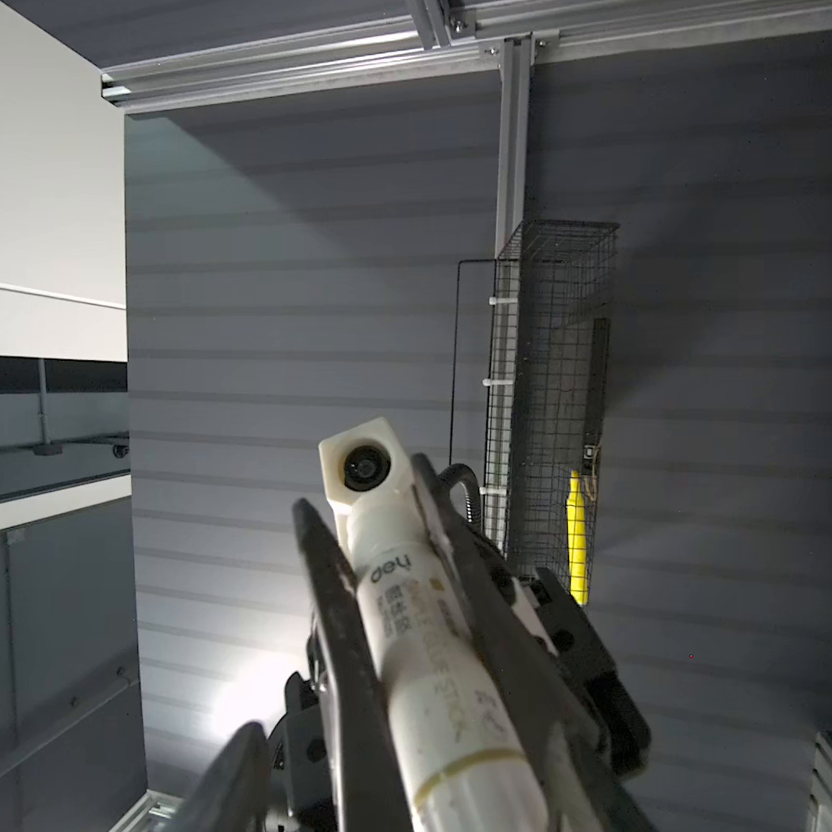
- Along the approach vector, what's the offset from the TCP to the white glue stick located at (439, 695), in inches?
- Looks like 0.6 inches.
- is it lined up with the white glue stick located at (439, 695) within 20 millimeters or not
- yes
